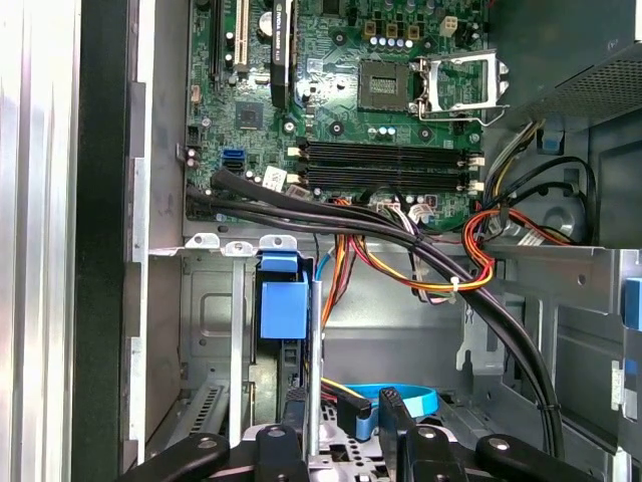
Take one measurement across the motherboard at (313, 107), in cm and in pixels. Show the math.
Actual span ≈ 22.8 cm
Edge pixels: (188, 102), (465, 115)
Apparent span = √((465 - 188)² + (115 - 102)²) = 277 px
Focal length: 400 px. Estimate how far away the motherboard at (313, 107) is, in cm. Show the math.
Distance from the camera = focal length · actual span / apparent span = 400 · 22.8 / 277 = 32.9 cm
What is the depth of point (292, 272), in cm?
19.4
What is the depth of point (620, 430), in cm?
19.2
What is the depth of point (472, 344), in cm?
29.7
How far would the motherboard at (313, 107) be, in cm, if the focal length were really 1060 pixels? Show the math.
Distance from the camera = focal length · actual span / apparent span = 1060 · 22.8 / 277 = 87.2 cm
